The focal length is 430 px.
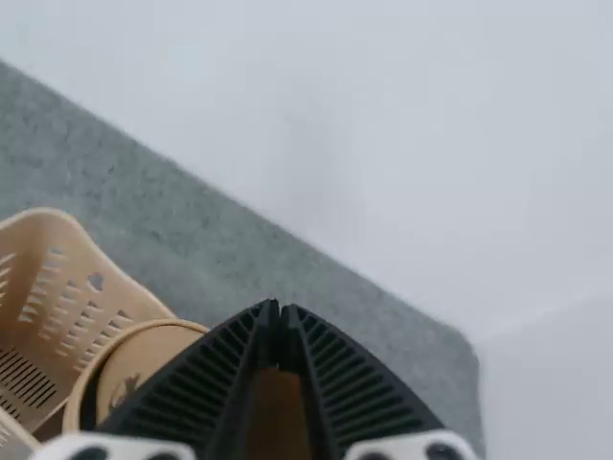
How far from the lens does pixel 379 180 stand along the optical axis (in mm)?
475

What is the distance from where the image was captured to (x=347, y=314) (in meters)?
0.514

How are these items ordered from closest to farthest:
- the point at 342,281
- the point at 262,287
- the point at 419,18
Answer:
the point at 419,18, the point at 262,287, the point at 342,281

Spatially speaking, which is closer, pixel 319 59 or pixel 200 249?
pixel 319 59

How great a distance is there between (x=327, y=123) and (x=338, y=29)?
0.092 meters

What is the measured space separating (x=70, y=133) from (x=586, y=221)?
21.58 inches

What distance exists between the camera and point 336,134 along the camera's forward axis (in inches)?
17.26

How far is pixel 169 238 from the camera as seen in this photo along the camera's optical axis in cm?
42.1

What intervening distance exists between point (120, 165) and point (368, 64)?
10.18 inches

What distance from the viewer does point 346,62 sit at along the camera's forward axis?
383mm

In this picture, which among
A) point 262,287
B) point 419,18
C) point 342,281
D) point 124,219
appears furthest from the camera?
point 342,281

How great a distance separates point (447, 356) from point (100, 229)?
458 mm

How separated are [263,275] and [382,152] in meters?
0.181

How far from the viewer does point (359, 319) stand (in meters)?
0.522

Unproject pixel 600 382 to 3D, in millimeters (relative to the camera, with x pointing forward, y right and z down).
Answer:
(477, 313, 168)

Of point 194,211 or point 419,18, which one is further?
point 194,211

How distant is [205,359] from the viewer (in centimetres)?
9.8

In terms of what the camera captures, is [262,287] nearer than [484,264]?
Yes

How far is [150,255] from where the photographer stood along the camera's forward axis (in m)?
0.400

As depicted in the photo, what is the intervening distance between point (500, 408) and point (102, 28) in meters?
0.613

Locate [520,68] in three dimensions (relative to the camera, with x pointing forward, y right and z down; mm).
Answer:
(367, 172, -137)

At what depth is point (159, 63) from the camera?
1.311 ft

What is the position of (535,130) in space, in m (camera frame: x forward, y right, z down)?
(0.408, 0.206, -0.094)
